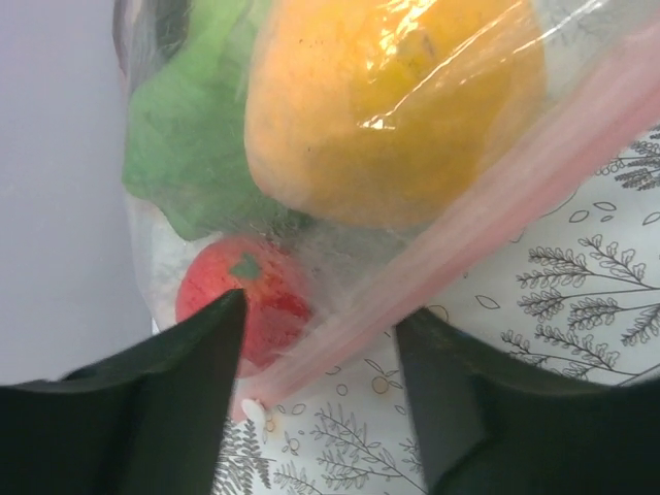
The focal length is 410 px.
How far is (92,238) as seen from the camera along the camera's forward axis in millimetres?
350

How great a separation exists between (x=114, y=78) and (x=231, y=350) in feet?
1.21

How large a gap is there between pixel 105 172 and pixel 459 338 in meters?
0.37

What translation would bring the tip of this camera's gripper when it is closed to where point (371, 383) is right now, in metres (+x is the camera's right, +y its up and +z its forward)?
(0.025, -0.046, 0.046)

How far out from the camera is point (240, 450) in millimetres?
243

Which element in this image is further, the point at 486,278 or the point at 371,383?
the point at 371,383

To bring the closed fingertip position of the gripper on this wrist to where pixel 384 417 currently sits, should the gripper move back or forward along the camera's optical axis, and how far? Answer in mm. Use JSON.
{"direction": "forward", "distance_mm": 39}

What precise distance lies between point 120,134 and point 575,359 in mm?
400

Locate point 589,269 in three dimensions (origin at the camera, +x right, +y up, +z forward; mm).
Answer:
(98, -7, 146)

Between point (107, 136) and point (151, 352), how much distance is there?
353 mm

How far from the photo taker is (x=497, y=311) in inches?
6.46

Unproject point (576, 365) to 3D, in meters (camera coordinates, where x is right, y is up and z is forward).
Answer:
(0.092, -0.041, 0.145)

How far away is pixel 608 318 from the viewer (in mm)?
141

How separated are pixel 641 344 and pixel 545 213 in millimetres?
55

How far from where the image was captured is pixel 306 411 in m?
0.22

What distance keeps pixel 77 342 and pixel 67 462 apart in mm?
329

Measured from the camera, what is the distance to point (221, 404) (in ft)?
0.37

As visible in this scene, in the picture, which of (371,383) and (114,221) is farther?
(114,221)

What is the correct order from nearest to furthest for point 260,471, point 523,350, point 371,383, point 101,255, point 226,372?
point 226,372
point 523,350
point 371,383
point 260,471
point 101,255

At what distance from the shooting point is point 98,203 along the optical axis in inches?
14.10

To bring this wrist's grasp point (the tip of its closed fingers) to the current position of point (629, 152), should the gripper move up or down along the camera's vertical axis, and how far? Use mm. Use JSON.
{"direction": "up", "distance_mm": 54}

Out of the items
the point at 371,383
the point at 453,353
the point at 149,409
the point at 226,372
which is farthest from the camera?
the point at 371,383

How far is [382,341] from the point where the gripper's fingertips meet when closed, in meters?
0.06

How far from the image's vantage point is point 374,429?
0.19 m

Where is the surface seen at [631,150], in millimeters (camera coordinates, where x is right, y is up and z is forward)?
(111, 36, 143)

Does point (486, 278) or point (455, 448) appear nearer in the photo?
point (455, 448)

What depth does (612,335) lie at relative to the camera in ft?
0.46
